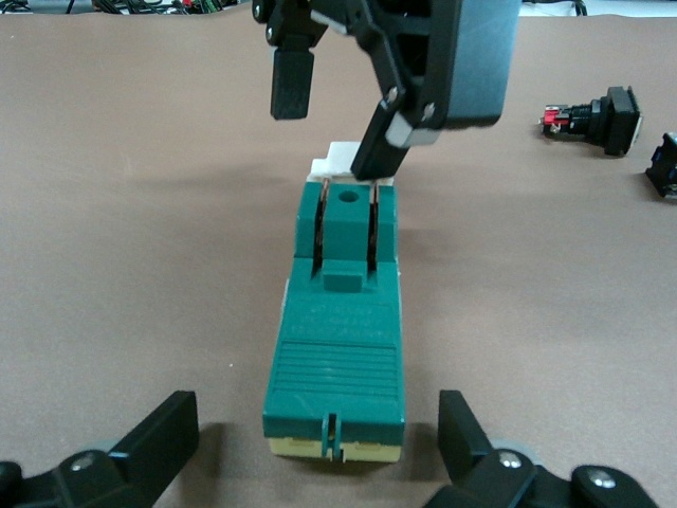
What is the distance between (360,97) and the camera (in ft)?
1.237

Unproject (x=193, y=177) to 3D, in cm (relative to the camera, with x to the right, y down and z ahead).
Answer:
(-10.0, -5.5, 27.5)

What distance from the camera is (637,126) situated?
0.933 feet

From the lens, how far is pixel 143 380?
16.2cm

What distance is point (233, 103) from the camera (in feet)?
1.204

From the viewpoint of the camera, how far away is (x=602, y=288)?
0.659 ft

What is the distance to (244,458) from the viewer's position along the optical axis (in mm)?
140

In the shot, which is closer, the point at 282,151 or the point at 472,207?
the point at 472,207

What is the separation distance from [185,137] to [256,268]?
0.167 metres

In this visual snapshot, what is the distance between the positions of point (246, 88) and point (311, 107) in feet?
0.260

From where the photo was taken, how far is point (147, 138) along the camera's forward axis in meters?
0.317

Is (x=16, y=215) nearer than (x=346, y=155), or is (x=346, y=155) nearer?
(x=346, y=155)

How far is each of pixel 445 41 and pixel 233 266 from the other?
0.461 feet

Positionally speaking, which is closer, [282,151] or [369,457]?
[369,457]

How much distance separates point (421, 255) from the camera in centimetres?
21.9

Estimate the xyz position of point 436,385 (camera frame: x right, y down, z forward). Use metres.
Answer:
(0.037, 0.050, 0.161)

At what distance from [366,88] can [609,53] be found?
315 millimetres

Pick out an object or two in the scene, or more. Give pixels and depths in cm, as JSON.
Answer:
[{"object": "load switch", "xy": [336, 350], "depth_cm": 13.7}]
